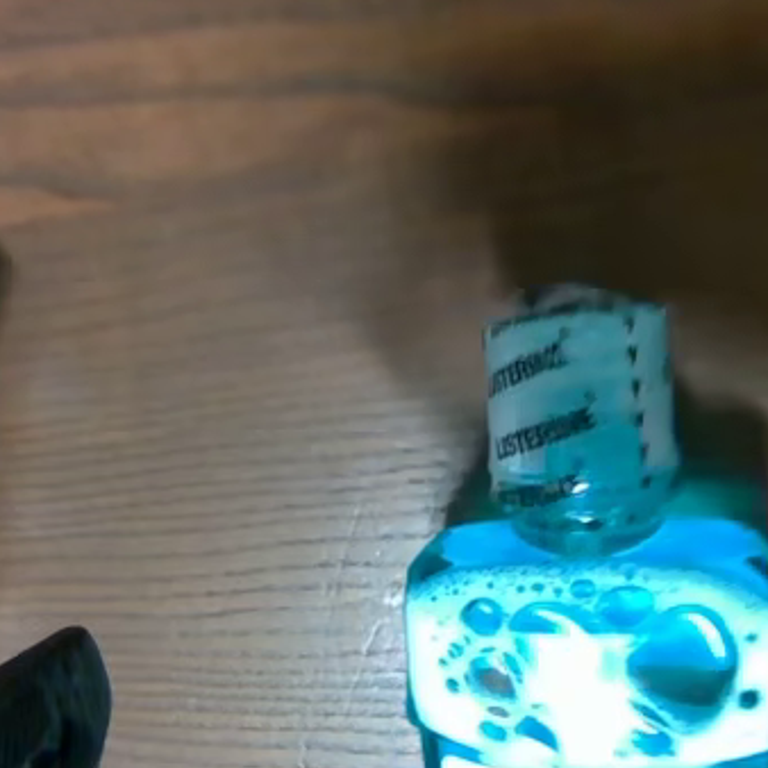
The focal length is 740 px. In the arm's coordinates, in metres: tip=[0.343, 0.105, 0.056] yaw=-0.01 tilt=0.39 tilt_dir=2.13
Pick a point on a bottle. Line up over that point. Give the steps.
Bottle: pixel (610, 619)
Where the gripper would land: (487, 604)
Offset right in the image ≈ 0.019 m
Offset up in the image ≈ -0.001 m
Image right, in the arm's axes = (cos(yaw), sin(yaw)) = (cos(-0.01), sin(-0.01)) = (1.000, -0.010)
Image up, in the arm's axes = (-sin(yaw), cos(yaw)) = (0.010, 1.000)
Move = offset right × image right + offset up × image up = 0.019 × (1.000, -0.010) + (-0.001) × (0.010, 1.000) = (0.019, -0.001) m
Goal = tip + move = (0.343, 0.105) + (0.019, -0.001) = (0.362, 0.104) m
Length of the move = √(0.019² + (-0.001)²) = 0.019 m
Lined up to begin with (within 0.02 m)? 0.019 < 0.02, so yes
